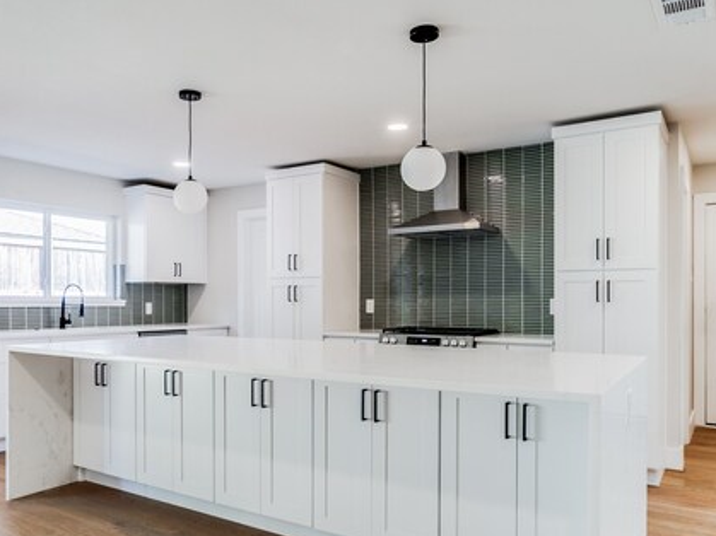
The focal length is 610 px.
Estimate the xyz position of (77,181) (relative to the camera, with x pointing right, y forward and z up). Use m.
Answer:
(-2.63, 5.48, 0.81)

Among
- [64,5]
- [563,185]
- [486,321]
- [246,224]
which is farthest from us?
[246,224]

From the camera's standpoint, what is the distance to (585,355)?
114 inches

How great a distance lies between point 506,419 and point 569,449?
0.23m

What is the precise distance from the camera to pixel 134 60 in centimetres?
297

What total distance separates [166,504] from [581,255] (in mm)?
3067

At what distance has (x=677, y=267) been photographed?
4.52m

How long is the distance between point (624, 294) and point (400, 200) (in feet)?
7.04

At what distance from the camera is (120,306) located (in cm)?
578

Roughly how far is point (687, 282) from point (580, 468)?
12.3 ft

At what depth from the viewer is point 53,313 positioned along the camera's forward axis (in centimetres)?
518

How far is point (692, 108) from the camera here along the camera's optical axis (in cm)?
404

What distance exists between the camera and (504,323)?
5067 mm

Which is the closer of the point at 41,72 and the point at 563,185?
the point at 41,72

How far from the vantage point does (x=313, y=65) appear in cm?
315

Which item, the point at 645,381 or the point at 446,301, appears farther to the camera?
the point at 446,301

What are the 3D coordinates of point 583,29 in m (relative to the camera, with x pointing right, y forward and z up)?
(0.97, 2.84, 1.03)

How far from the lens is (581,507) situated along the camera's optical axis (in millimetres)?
2160

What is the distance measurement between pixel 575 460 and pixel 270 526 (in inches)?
59.2

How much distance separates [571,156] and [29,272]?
443 centimetres

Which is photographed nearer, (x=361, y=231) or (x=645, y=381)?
(x=645, y=381)

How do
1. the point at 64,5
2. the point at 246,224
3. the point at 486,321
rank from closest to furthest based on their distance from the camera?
1. the point at 64,5
2. the point at 486,321
3. the point at 246,224

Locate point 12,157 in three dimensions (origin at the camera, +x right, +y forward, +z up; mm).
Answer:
(-2905, 4882, 932)
